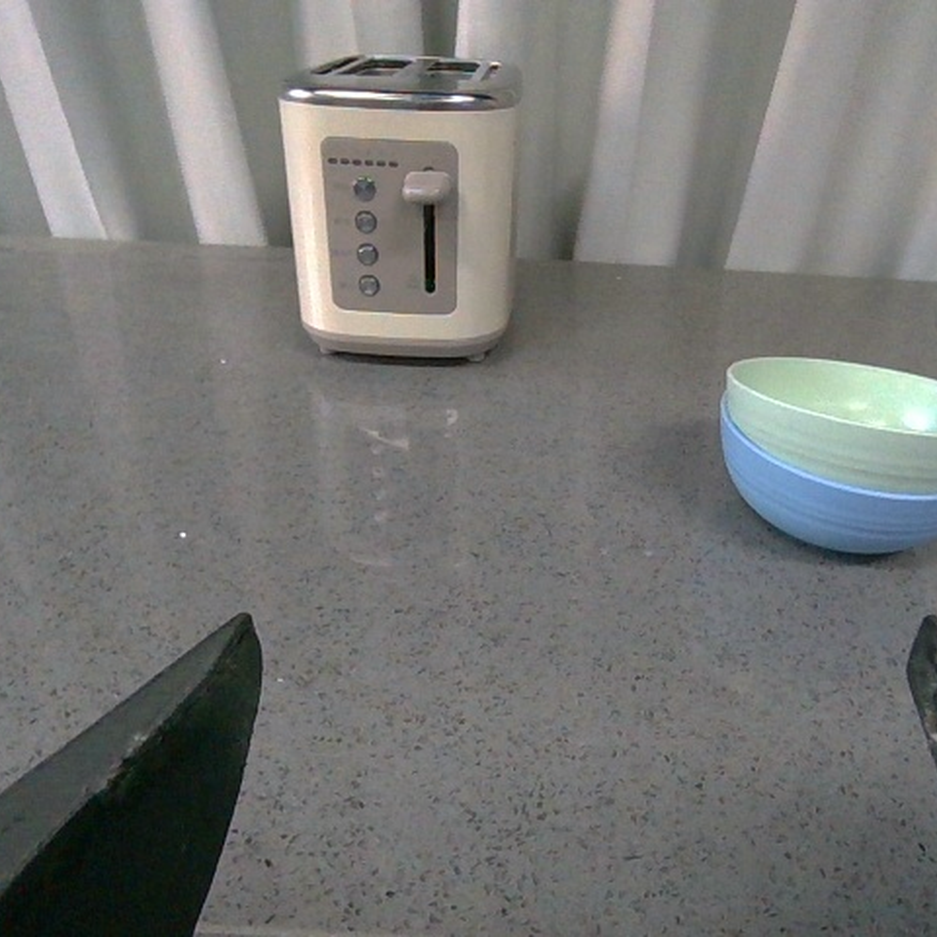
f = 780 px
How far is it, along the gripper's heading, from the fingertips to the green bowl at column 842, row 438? Around 0.222 metres.
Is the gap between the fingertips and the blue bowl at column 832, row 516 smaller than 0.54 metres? Yes.
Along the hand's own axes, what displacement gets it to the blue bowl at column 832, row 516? Right: 0.140 metres / down: 0.121 metres / forward: 0.219 metres.
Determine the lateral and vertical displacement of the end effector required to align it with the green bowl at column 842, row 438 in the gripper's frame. Right: 0.137 metres / down: 0.083 metres.
